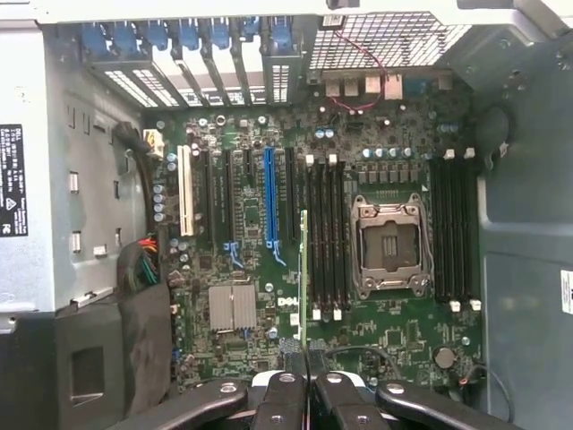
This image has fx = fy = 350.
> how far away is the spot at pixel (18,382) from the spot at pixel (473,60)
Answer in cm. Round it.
38
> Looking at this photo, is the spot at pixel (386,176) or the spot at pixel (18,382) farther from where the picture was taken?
spot at pixel (386,176)
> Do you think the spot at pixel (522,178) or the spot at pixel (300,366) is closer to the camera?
spot at pixel (300,366)
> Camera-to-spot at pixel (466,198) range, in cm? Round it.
35
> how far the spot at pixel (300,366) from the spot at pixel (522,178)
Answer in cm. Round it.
27
